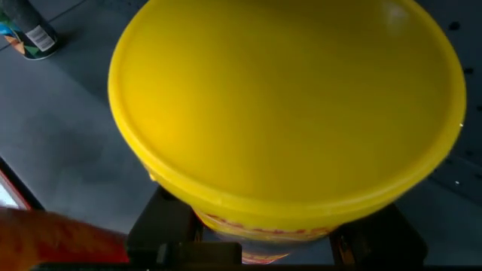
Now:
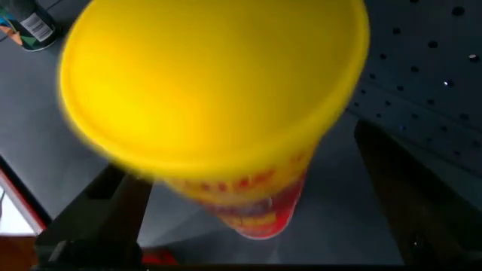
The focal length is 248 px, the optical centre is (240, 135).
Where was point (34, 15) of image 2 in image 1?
[38, 27]
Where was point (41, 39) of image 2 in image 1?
[43, 49]
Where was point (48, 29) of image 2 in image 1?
[51, 40]
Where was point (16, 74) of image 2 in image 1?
[16, 81]
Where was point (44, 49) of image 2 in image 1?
[45, 58]
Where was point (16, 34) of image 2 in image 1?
[20, 44]
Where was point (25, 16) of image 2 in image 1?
[31, 27]
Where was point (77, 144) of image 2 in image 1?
[76, 147]
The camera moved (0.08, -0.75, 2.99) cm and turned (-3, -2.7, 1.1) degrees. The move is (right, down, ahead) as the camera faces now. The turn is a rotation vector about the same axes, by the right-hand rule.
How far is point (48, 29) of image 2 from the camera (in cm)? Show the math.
Same point in image 1: (51, 40)
Lens distortion: small
Corrected for the turn = (51, 40) rotated by (3, 2.7, -1.1) degrees = (63, 32)
Disparity in x = 63 − 48 = 15 px
Pixels from centre = 63 − 240 = -177 px
Depth = (focal length × move right − pixels from centre × move ahead) ÷ disparity = (248 × 0.08 − (-177) × 2.99) ÷ 15 = (19.84 − (-529.23)) ÷ 15 = 549.07 ÷ 15 = 36.6 cm
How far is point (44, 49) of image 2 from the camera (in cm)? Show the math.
Same point in image 1: (45, 58)
Lens distortion: small
Corrected for the turn = (45, 58) rotated by (3, 2.7, -1.1) degrees = (59, 50)
Disparity in x = 59 − 44 = 15 px
Pixels from centre = 59 − 240 = -181 px
Depth = (focal length × move right − pixels from centre × move ahead) ÷ disparity = (248 × 0.08 − (-181) × 2.99) ÷ 15 = (19.84 − (-541.19)) ÷ 15 = 561.03 ÷ 15 = 37.4 cm
